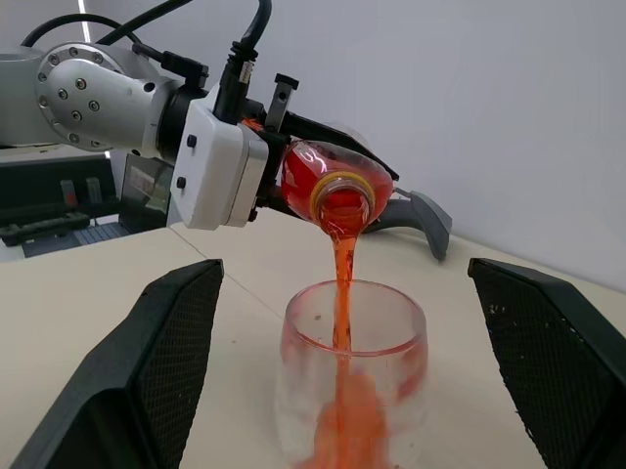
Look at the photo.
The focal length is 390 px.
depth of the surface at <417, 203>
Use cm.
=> 63.8
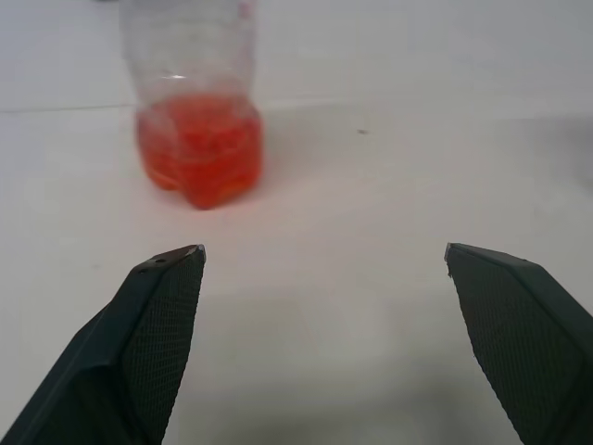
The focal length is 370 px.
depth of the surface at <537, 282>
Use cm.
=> 7.1
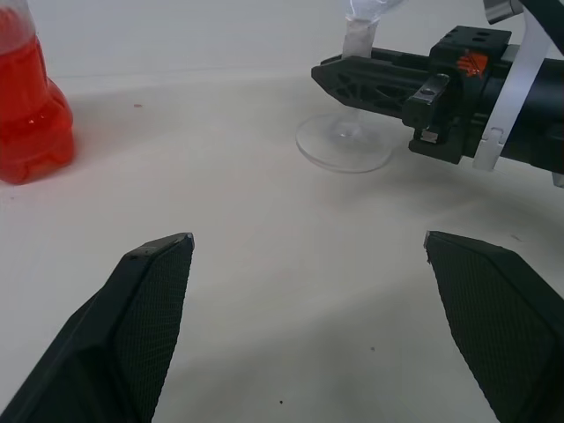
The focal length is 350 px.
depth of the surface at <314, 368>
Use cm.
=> 15.6
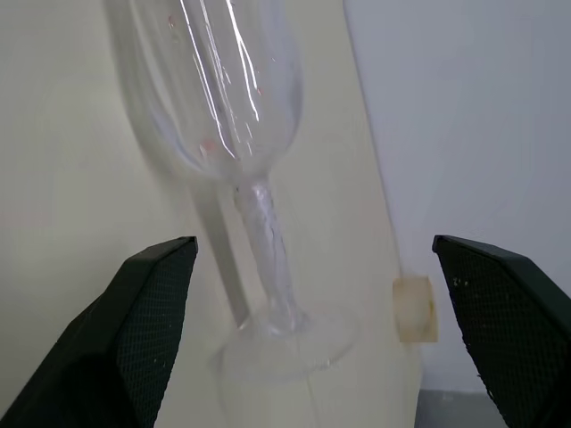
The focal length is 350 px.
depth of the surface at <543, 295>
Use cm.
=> 6.4
